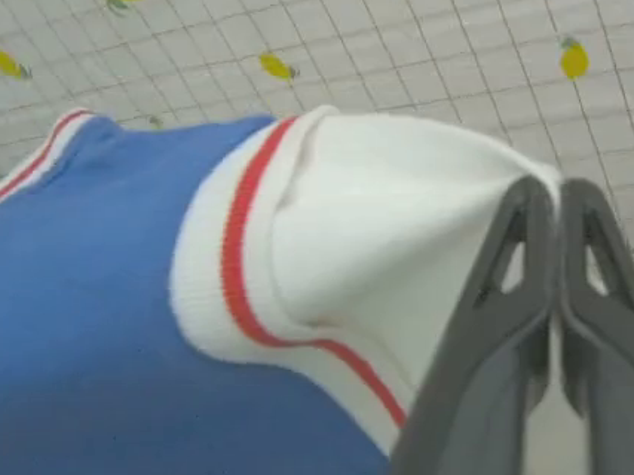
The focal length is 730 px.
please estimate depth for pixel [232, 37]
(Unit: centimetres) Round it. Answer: 90 cm
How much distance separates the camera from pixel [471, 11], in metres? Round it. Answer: 0.72 m
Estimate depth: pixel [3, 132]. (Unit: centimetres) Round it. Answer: 122 cm
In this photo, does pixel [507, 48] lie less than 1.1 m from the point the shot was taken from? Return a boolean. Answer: true
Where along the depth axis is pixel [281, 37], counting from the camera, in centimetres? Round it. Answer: 86 cm
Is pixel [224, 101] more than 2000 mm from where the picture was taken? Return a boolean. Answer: false
